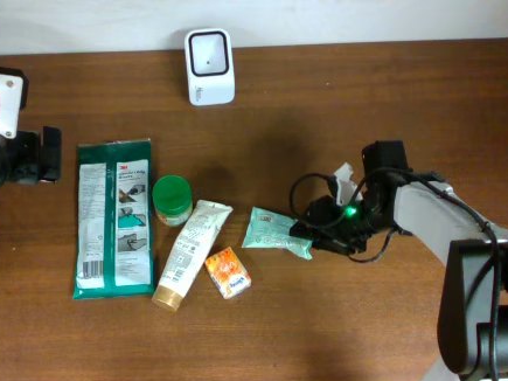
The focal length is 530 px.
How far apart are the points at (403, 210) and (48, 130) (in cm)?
44.4
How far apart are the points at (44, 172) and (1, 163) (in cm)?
8.1
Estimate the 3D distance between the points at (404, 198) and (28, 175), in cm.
45.6
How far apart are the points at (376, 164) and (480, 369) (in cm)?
36.7
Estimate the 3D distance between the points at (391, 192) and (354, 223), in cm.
12.6
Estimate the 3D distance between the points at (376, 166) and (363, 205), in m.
0.063
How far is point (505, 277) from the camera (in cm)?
51.7
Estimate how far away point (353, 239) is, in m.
0.822
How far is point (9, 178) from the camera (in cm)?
63.5
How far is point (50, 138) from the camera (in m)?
0.645
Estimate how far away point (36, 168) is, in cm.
63.1
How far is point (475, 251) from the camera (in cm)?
48.2
